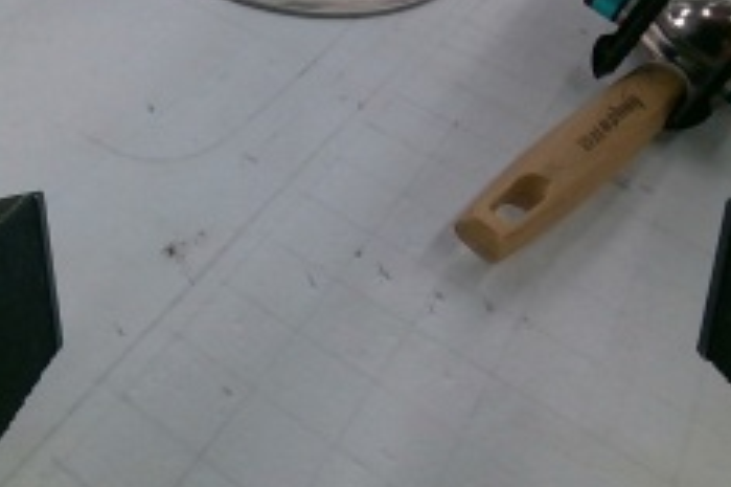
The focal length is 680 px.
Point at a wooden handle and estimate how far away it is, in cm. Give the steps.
Location: (603, 133)
Edge pixels: (552, 133), (595, 187)
Span in the image = sqrt((595 - 552)^2 + (187 - 133)^2) = 69 px
Actual span ≈ 2.1 cm
Depth = focal length * actual span / span in the image = 680 * 2.1 / 69 = 20.7 cm
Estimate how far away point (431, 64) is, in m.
0.258
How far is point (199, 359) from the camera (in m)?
0.171
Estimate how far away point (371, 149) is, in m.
0.226
